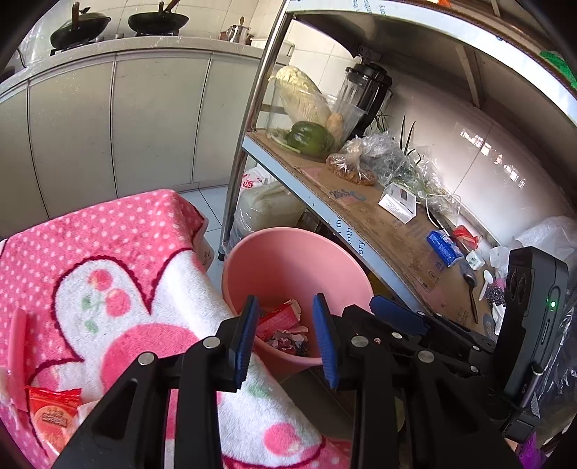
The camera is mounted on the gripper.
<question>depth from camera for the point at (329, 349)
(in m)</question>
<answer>0.08 m</answer>
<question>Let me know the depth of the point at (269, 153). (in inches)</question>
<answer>18 in</answer>
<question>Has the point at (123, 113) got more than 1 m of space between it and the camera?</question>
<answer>no</answer>
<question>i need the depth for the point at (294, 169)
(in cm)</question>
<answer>42 cm</answer>
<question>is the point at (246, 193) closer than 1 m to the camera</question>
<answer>yes</answer>
